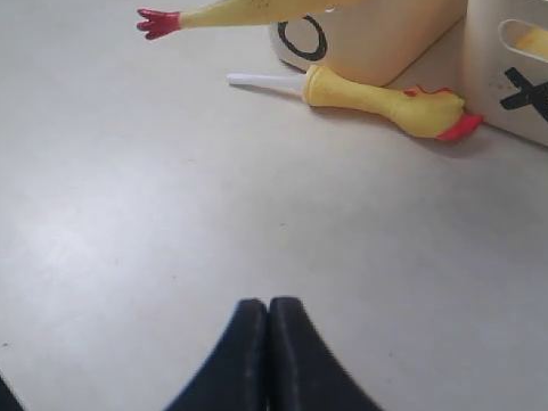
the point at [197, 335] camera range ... 421 millimetres
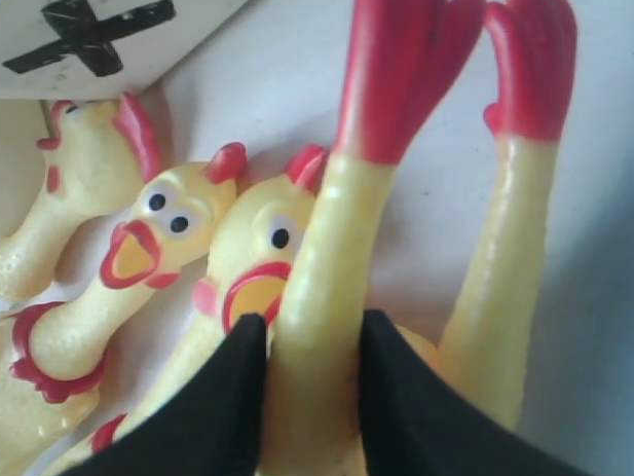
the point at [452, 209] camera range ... 169 millimetres
